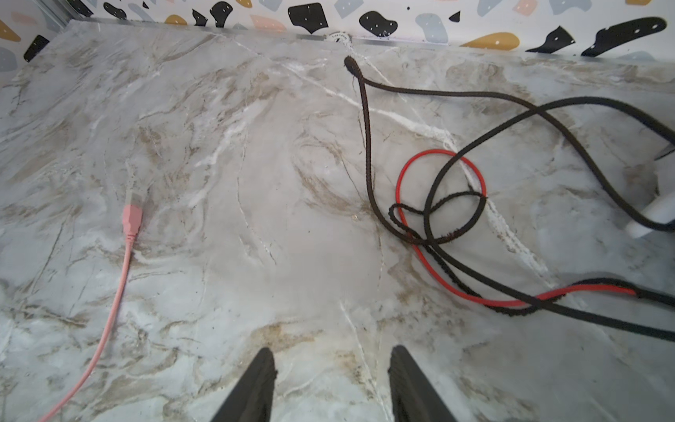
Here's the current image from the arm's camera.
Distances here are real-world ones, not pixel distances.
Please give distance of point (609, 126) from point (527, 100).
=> 6.5 cm
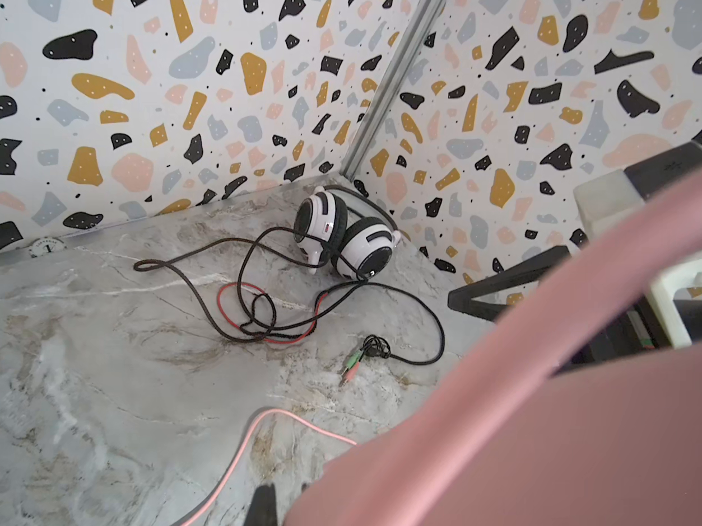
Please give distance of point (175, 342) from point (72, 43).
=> 29.7 cm
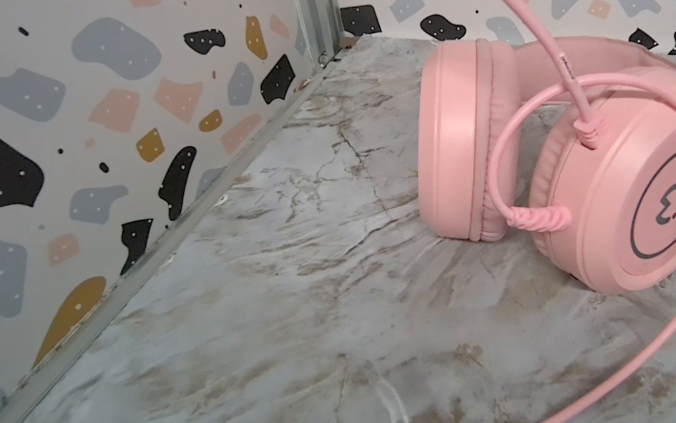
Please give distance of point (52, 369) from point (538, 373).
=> 28.1 cm
